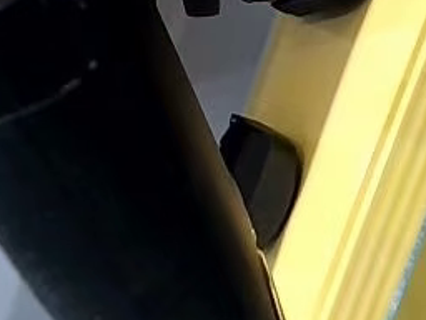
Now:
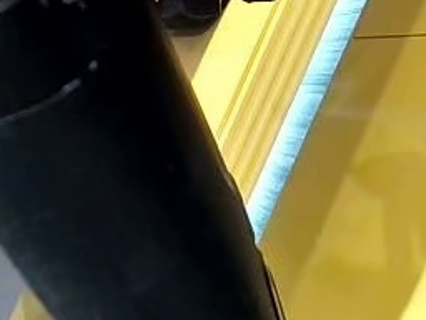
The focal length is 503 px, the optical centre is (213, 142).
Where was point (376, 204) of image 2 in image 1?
out of view
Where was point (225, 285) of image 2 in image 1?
on the gripper
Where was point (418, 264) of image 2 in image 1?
out of view
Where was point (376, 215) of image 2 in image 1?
out of view
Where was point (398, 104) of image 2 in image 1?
out of view
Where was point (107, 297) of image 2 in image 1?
on the gripper
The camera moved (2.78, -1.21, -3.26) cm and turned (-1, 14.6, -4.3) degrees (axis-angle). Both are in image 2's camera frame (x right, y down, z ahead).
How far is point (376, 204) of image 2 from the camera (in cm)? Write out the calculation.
In image 1: out of view, so can't triangulate
Depth by eye ≈ 73.8 cm
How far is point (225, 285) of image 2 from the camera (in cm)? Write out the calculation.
In image 1: it moves with the camera, so can't triangulate
Depth by eye ≈ 6.8 cm
